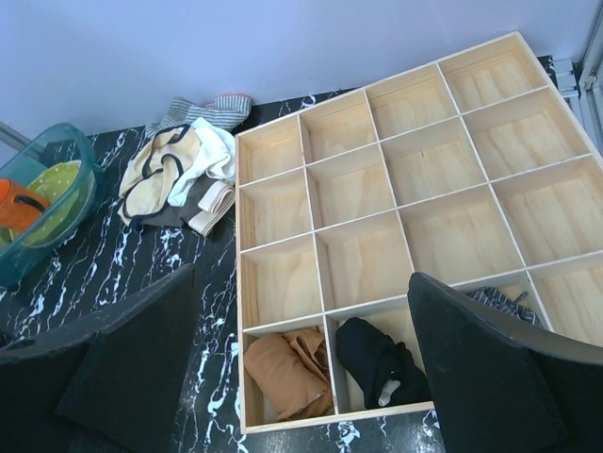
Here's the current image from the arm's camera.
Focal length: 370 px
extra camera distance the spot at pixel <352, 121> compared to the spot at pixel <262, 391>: 15.0 centimeters.
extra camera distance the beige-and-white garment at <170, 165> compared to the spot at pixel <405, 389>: 28.6 centimeters.
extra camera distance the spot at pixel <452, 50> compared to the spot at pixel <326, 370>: 13.3 centimeters.
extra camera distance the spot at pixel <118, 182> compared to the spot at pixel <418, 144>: 23.8 centimeters.
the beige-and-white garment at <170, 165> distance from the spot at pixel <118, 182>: 17.8 centimeters.
